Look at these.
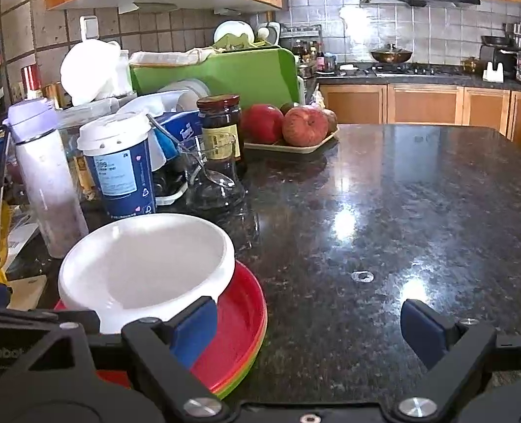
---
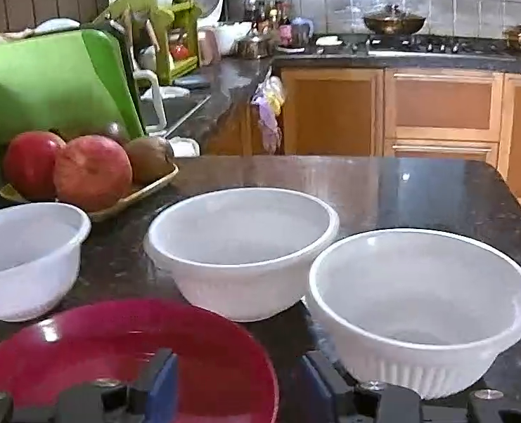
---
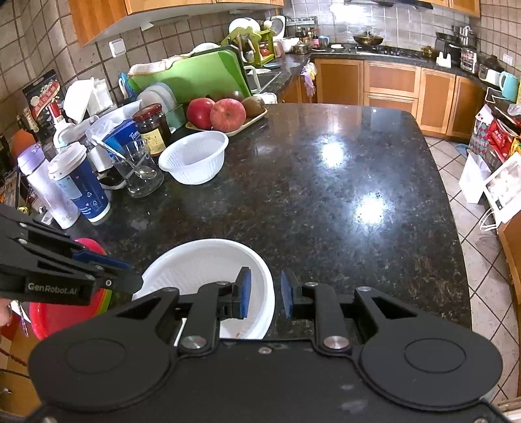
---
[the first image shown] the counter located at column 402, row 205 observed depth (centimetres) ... 46
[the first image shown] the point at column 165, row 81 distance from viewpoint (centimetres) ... 83
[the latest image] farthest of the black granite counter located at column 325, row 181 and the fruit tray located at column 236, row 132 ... fruit tray
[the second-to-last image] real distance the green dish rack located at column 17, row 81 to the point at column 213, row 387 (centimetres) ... 57
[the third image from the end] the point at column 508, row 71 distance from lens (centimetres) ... 237
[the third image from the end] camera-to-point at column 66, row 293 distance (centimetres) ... 22
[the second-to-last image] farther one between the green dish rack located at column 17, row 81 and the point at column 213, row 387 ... green dish rack located at column 17, row 81
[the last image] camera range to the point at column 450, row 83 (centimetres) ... 171
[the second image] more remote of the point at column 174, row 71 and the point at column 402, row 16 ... point at column 402, row 16
